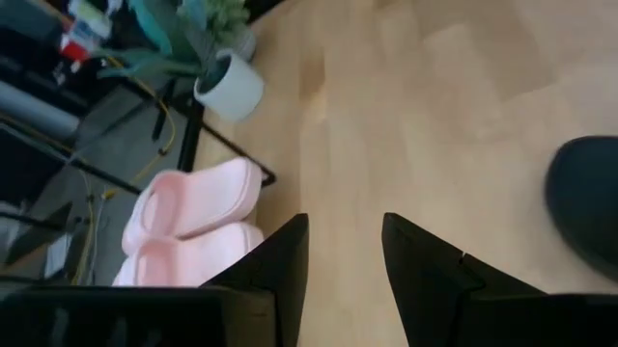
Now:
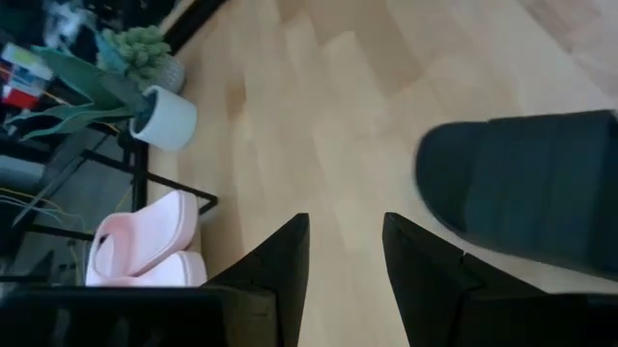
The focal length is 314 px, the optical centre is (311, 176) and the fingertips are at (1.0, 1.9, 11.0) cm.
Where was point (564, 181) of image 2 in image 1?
out of view
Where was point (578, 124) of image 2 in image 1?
out of view
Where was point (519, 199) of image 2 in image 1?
out of view
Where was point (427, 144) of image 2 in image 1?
[563, 158]
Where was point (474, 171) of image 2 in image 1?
out of view
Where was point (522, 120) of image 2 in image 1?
out of view
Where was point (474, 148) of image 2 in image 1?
out of view
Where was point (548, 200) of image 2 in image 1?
out of view
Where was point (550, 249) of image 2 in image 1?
out of view
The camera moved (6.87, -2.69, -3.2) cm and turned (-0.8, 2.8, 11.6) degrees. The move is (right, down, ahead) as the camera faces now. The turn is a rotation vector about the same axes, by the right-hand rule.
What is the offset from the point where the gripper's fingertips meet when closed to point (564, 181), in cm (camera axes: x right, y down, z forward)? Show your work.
Match in image 1: out of view, so can't triangulate
Estimated depth ~ 17.2 cm
Right of the camera ~ 14.1 cm
Down from the camera ~ 0.3 cm
Offset = (right, down, depth) - fingertips = (14.1, 0.3, 17.2) - (1.0, 1.9, 11.0) = (13.1, -1.6, 6.2) cm
Is that point where the fingertips would close? no
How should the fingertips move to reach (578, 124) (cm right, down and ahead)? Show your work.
Match in image 1: out of view, so can't triangulate
Estimated depth ~ 17.6 cm
Right of the camera ~ 15.2 cm
Down from the camera ~ -2.9 cm
Offset = (right, down, depth) - fingertips = (15.2, -2.9, 17.6) - (1.0, 1.9, 11.0) = (14.2, -4.8, 6.6) cm
Is that point where the fingertips would close? no
